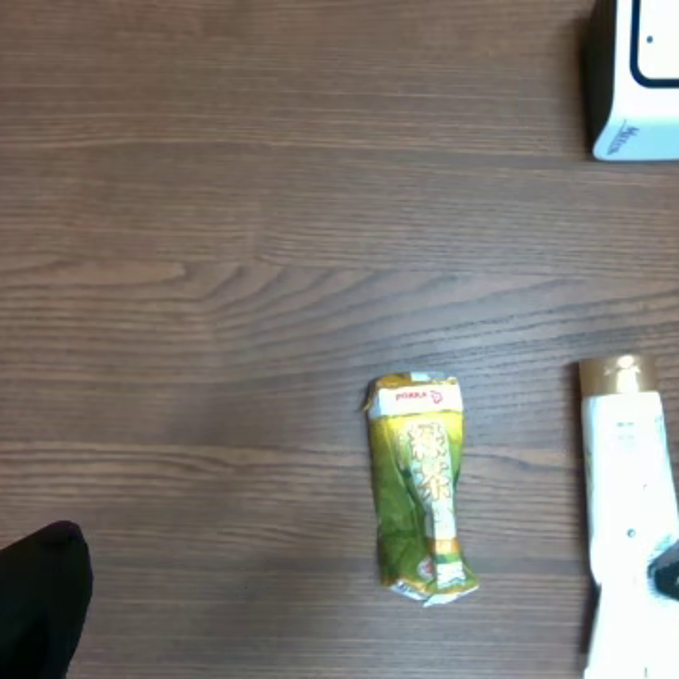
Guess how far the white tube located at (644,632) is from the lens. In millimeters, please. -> 377 millimeters
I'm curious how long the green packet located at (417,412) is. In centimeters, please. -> 13.6 centimeters
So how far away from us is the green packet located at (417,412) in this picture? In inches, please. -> 14.6 inches
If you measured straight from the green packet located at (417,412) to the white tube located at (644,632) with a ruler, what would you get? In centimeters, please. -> 19.7 centimeters
